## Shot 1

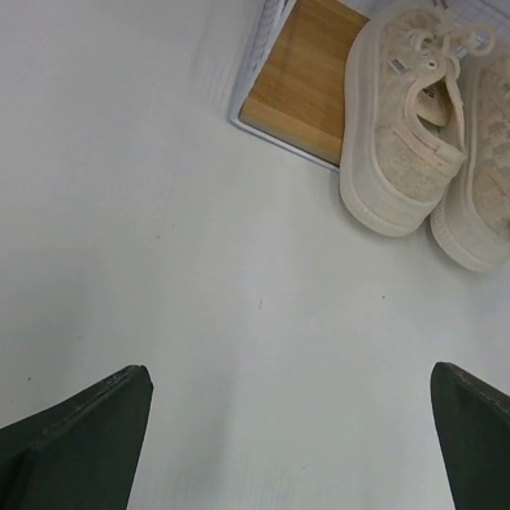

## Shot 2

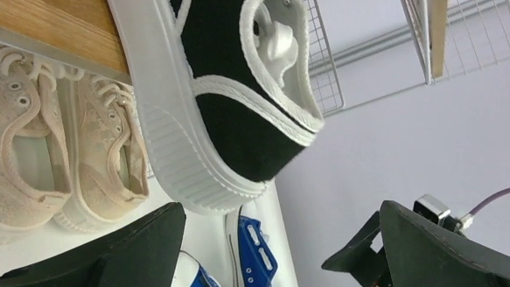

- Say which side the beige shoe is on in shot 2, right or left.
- Left.
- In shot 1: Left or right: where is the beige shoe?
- Right.
